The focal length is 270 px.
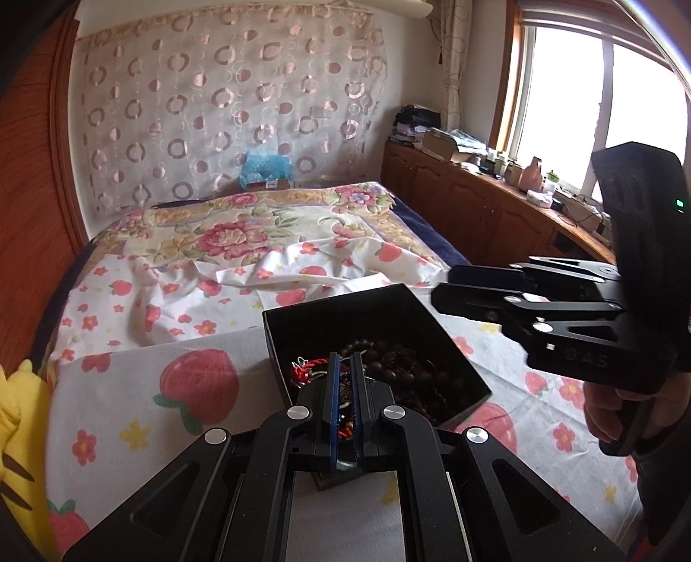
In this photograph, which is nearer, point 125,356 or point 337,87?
point 125,356

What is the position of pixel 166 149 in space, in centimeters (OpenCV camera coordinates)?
(-119.9, -96.9, 128.0)

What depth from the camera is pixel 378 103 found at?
166.1 cm

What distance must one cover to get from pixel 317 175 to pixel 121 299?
1.670m

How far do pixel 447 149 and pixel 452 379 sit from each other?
1680mm

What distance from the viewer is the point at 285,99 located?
4.712 ft

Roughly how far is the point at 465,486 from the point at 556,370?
0.060 metres

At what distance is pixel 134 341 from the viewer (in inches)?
18.34

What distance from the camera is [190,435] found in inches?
6.21

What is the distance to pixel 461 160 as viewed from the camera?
4.681 ft

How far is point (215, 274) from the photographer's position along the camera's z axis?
70.5cm

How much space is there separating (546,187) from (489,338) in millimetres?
1492

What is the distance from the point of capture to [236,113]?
54.01 inches

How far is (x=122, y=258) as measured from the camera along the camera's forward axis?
0.670 meters

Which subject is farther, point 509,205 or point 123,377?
point 509,205

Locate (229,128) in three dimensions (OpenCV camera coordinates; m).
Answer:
(-0.784, -1.119, 1.413)

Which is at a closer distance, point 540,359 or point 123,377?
point 540,359
